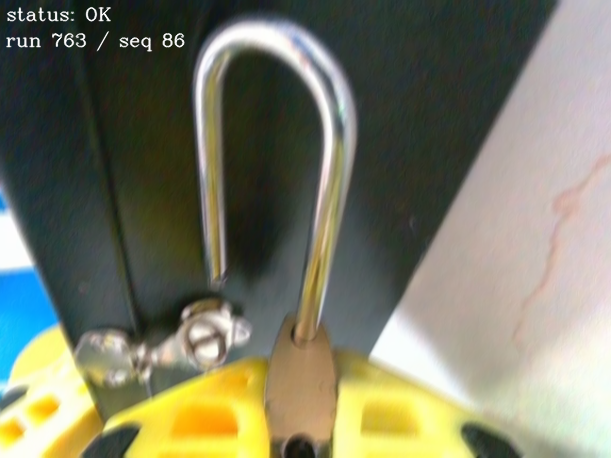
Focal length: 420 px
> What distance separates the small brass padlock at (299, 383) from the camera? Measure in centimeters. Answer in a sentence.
The small brass padlock at (299, 383) sits about 7.2 centimetres away.
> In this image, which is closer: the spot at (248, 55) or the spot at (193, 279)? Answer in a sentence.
The spot at (248, 55) sits closer.
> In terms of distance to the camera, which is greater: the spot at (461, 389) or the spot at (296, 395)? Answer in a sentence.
The spot at (461, 389), it's more distant.
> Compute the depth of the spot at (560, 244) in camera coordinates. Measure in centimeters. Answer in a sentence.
I'd say 7.0 centimetres.
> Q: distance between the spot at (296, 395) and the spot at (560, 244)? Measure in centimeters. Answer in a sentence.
My estimate is 5.1 centimetres.
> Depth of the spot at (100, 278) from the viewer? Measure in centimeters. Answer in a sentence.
I'd estimate 8.2 centimetres.
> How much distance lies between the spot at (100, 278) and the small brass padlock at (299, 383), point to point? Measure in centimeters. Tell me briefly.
About 4.5 centimetres.
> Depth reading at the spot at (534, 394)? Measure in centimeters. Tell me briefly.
7.9 centimetres from the camera.
